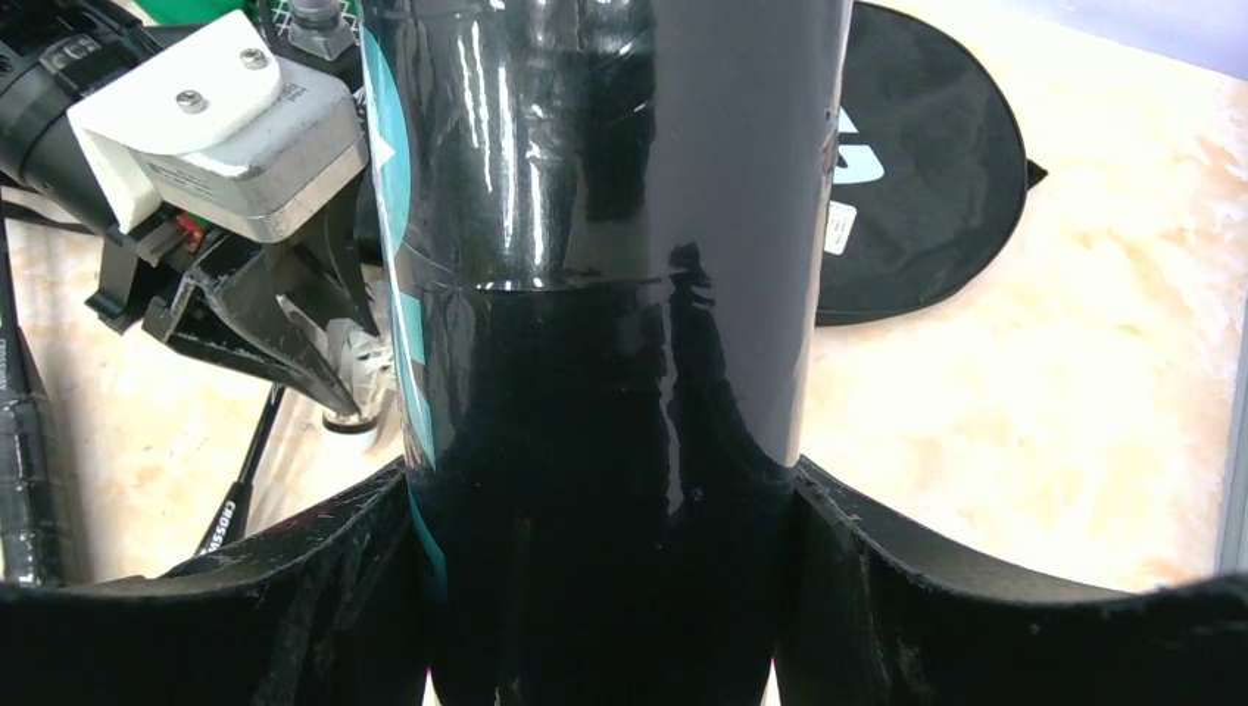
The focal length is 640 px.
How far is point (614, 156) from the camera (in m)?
0.07
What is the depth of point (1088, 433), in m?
0.34
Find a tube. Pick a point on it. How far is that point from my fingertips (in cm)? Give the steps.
Where the fingertips would meet: pixel (607, 445), depth ≈ 14.9 cm
Tube: pixel (604, 131), depth ≈ 6.6 cm
Forward = object depth − fingertip depth = 6.6 − 14.9 = -8.3 cm
Right of the fingertips ≈ 0.2 cm
Down from the fingertips ≈ -4.4 cm
Total distance = √(forward² + right² + down²) = √((-8.3)² + 0.2² + (-4.4)²) = 9.4 cm
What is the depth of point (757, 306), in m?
0.08
